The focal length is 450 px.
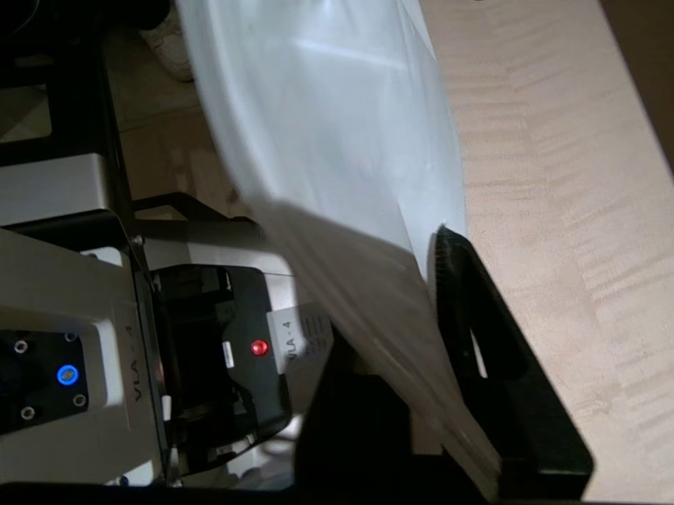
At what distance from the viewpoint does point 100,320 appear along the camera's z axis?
347 mm

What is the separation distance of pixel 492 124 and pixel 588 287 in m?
0.114

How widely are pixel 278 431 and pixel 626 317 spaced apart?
23.93 inches

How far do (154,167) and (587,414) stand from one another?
1080mm

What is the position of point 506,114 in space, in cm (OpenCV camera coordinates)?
(10.7, -8.7, 27.2)

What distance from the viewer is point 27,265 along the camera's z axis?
0.870ft

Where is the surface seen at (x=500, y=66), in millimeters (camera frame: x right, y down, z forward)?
(105, -119, 279)

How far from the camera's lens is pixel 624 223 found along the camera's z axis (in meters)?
0.257

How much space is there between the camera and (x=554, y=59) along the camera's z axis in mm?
279

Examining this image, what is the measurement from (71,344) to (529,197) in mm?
385

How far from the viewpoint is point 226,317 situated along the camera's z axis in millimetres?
787

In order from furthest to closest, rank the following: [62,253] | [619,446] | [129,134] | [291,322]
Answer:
[129,134] → [291,322] → [62,253] → [619,446]

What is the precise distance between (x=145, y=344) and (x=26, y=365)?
0.094m

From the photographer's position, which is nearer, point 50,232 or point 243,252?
point 50,232

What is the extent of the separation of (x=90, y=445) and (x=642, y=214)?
0.366 meters

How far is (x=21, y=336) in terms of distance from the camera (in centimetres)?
40.2

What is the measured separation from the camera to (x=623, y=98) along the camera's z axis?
274 millimetres

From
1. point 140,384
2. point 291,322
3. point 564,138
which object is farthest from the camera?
point 291,322

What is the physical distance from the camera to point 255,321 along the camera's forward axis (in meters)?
0.768

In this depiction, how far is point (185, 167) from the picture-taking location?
1103 millimetres

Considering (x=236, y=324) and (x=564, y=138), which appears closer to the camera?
(x=564, y=138)

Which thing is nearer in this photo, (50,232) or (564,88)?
(564,88)

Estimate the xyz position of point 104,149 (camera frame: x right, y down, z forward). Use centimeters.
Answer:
(-20.5, -9.2, 42.2)
